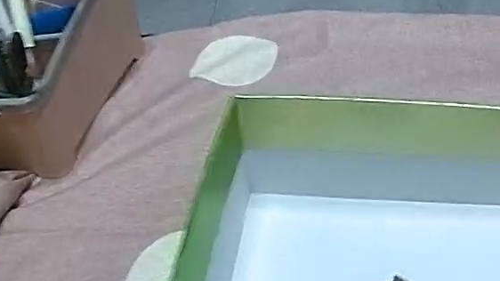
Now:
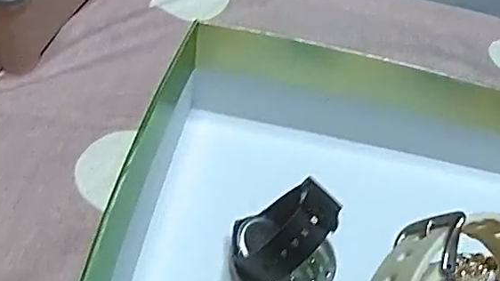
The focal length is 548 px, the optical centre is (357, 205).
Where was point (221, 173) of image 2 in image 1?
[295, 269]
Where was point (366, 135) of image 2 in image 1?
[456, 194]
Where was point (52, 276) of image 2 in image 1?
out of view
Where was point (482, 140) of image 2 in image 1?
out of view
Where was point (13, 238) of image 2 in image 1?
out of view
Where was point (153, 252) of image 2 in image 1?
out of view
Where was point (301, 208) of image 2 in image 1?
out of view
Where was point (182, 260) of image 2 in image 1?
out of view
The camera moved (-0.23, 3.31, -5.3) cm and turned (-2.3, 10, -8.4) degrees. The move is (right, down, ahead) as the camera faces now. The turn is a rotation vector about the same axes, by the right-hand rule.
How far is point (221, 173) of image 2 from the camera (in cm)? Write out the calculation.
Same point in image 1: (295, 269)
Lens distortion: small
Without the rotation = (295, 269) rotated by (2.3, -10, 8.4) degrees = (188, 232)
Shift in y = 232 - 173 = 59 px
Pixels from centre = 232 - 205 = 27 px
Depth = (focal length * move down - pixels from centre * move ahead) / shift = (548 * 3.31 - 27 * (-5.3)) / 59 = (1813.88 - (-143.1)) / 59 = 1956.98 / 59 = 33.2 cm
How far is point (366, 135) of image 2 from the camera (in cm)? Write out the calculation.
Same point in image 1: (456, 194)
Lens distortion: small
Without the rotation = (456, 194) rotated by (2.3, -10, 8.4) degrees = (362, 180)
Shift in y = 180 - 135 = 45 px
Pixels from centre = 180 - 205 = -25 px
Depth = (focal length * move down - pixels from centre * move ahead) / shift = (548 * 3.31 - (-25) * (-5.3)) / 45 = (1813.88 - 132.5) / 45 = 1681.38 / 45 = 37.4 cm
